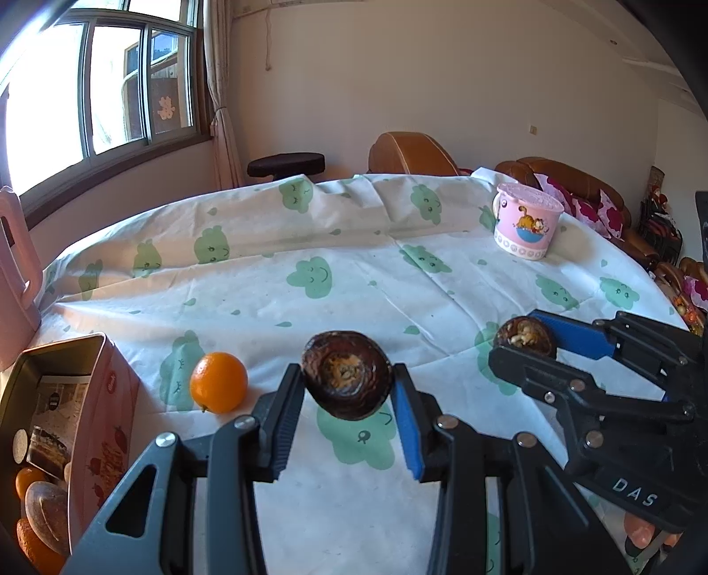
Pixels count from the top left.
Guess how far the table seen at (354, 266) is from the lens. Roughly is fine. 28 centimetres
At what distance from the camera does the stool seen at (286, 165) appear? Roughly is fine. 171 centimetres
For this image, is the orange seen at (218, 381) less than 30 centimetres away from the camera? yes
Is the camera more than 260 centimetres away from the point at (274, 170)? no
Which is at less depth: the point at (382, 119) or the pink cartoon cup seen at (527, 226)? the pink cartoon cup seen at (527, 226)
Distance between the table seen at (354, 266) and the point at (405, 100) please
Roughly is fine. 232 centimetres
